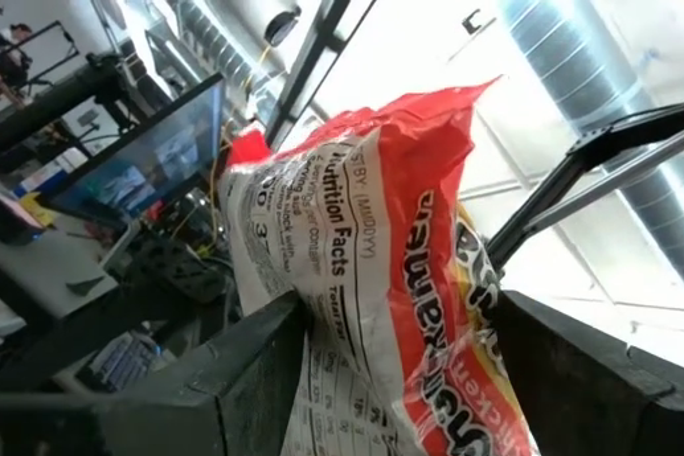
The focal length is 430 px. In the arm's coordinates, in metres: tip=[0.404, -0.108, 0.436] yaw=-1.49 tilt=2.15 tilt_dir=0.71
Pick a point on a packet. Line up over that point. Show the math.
Packet: at (373, 251)
Going straight down, the gripper lands at: (351, 374)
Gap right in the image ~ -0.011 m, ignoring height (the point only appears right of the landing spot because of the viewpoint)
Gap up in the image ~ -0.022 m, ignoring height (the point only appears above the landing spot because of the viewpoint)
Image right, in the arm's axes = (cos(yaw), sin(yaw)) = (cos(-1.49), sin(-1.49)) = (0.081, -0.997)
Image up, in the arm's axes = (-sin(yaw), cos(yaw)) = (0.997, 0.081)
Move = gap right * image right + gap up * image up = -0.011 * (0.081, -0.997) + (-0.022) * (0.997, 0.081) = (-0.023, 0.009) m
Target = tip + move = (0.404, -0.108) + (-0.023, 0.009) = (0.381, -0.099) m
Distance to move = sqrt((-0.023)**2 + 0.009**2) = 0.025 m
Lined up to begin with (within 0.02 m)? 0.025 >= 0.02, so no
